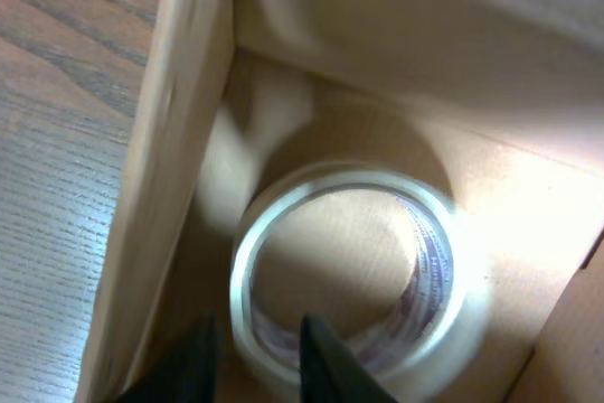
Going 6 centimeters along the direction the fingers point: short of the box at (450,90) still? yes
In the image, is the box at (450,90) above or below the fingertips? above
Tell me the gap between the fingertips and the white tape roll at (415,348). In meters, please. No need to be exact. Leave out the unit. 0.09
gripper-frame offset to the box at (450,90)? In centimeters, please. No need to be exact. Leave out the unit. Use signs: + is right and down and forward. (8, -5, 8)
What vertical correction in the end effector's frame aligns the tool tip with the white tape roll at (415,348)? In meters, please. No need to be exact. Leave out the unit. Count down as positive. 0.05
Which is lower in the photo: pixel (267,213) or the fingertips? the fingertips
